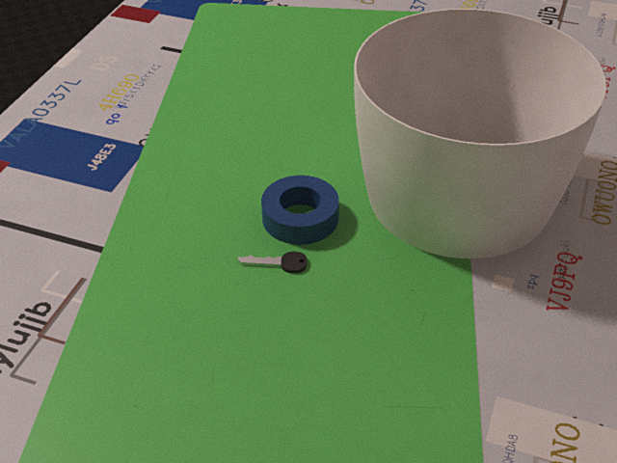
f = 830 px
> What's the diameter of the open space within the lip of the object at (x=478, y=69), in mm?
174 millimetres
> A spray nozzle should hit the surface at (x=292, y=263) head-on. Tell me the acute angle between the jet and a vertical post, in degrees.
0 degrees
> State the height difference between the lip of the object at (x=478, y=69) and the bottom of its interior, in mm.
116 millimetres
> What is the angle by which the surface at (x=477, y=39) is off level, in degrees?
86 degrees
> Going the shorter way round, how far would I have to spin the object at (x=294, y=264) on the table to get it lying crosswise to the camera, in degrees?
5 degrees
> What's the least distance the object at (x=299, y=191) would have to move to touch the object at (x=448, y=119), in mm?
23 millimetres
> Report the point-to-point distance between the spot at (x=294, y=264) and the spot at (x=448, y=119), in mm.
205 millimetres
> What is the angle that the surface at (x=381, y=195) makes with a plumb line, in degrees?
10 degrees
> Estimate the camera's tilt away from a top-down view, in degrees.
47 degrees
